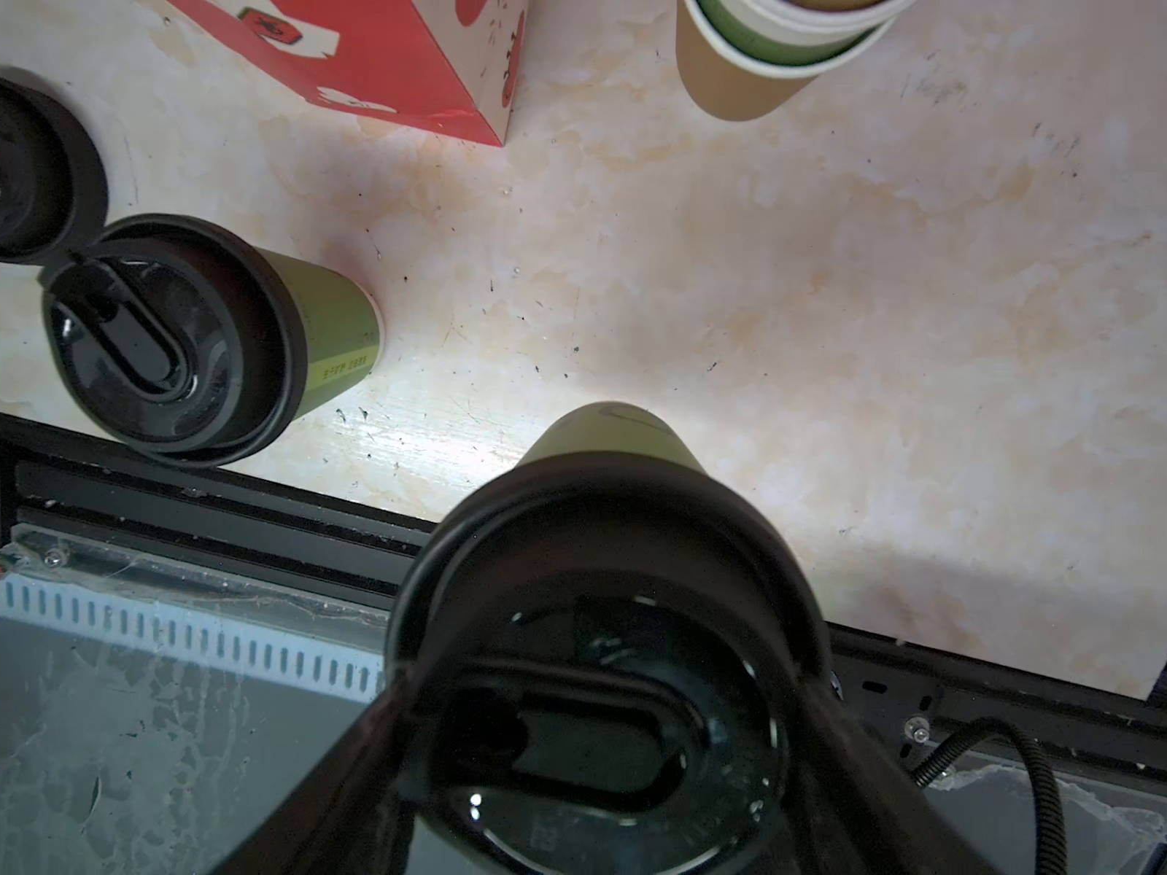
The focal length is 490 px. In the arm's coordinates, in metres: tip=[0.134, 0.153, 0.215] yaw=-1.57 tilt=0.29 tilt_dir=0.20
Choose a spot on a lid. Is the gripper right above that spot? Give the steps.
Lid: at (165, 335)
Going straight down, the gripper lands at: (594, 694)
Gap right in the image ≈ -0.154 m
Gap up in the image ≈ 0.061 m
Image right, in the arm's axes = (cos(yaw), sin(yaw)) = (cos(-1.57), sin(-1.57)) = (0.001, -1.000)
Image up, in the arm's axes = (-sin(yaw), cos(yaw)) = (1.000, 0.001)
Move = gap right × image right + gap up × image up = -0.154 × (0.001, -1.000) + 0.061 × (1.000, 0.001) = (0.061, 0.154) m
New position = tip + move = (0.134, 0.153) + (0.061, 0.154) = (0.195, 0.307) m
Length of the move = √(0.061² + 0.154²) = 0.166 m
Lined up (within 0.02 m)? 0.166 ≥ 0.02, so no
